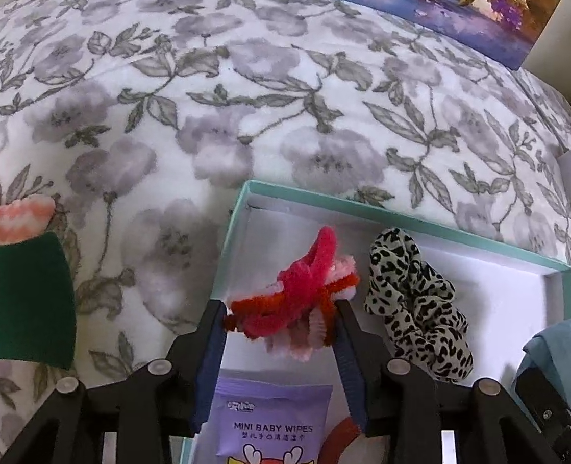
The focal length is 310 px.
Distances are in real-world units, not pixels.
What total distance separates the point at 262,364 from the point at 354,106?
203 mm

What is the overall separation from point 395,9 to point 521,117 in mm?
207

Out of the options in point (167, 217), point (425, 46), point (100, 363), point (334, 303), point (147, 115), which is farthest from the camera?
point (425, 46)

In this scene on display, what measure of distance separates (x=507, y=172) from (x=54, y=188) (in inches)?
15.40

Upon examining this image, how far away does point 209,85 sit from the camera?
0.729ft

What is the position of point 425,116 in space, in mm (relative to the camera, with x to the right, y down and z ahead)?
(128, -104, 250)

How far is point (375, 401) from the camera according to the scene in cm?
6.9

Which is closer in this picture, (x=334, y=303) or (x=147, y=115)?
(x=334, y=303)

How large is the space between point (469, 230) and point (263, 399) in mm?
193

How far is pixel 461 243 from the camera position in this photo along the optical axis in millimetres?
189

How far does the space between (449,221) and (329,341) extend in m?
0.16

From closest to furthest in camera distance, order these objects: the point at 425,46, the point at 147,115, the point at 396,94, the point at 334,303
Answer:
the point at 334,303, the point at 147,115, the point at 396,94, the point at 425,46

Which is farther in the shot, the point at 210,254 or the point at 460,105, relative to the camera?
the point at 460,105

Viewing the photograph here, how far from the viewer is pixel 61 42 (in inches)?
8.79

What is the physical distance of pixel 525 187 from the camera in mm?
250

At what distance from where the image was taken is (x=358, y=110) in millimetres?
237

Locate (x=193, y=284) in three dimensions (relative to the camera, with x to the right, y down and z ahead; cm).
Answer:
(-5.3, 3.0, 17.3)

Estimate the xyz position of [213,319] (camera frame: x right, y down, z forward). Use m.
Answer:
(-0.025, 0.030, 0.103)

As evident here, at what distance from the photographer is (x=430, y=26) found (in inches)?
12.34

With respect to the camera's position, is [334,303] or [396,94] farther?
[396,94]

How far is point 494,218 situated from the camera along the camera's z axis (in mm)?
227

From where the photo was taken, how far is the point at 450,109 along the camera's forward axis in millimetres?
260

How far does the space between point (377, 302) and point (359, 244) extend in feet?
0.15
